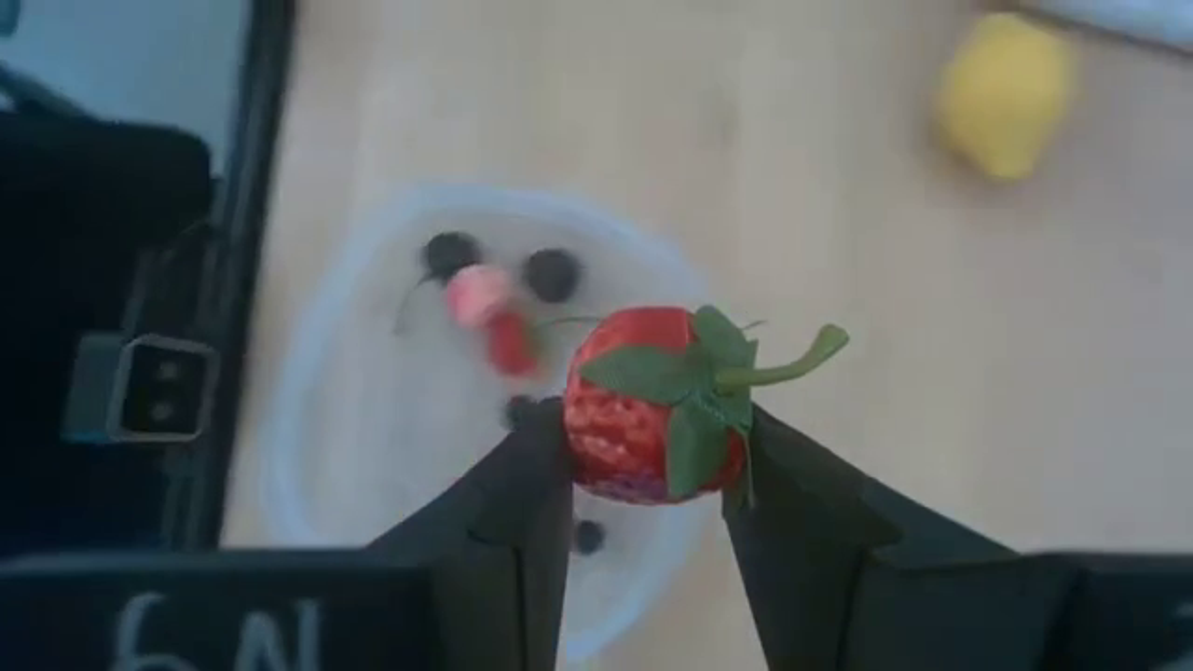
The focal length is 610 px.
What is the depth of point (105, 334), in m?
0.25
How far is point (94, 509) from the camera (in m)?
0.30
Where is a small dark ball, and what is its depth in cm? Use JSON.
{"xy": [552, 263], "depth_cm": 25.2}
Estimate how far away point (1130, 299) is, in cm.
23.4
